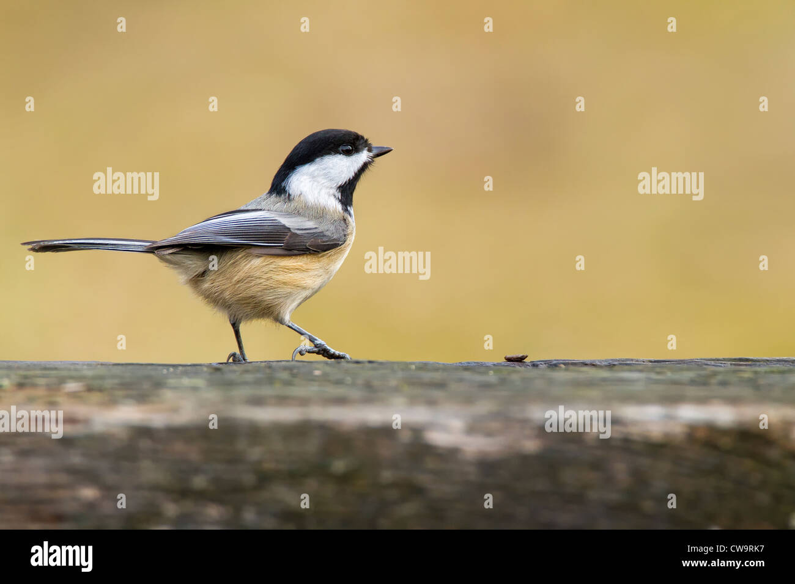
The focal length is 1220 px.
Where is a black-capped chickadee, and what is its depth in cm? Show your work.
Pixel: (267, 237)
Endpoints: (32, 250), (391, 148)
Span in the image = sqrt((391 - 32)**2 + (250 - 148)**2) = 373 px
True span ~ 12.7 cm
Depth = focal length * true span / span in the image = 1220 * 12.7 / 373 = 41.5 cm
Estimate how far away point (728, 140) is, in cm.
61.7
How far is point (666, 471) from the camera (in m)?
0.22
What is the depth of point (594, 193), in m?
0.60
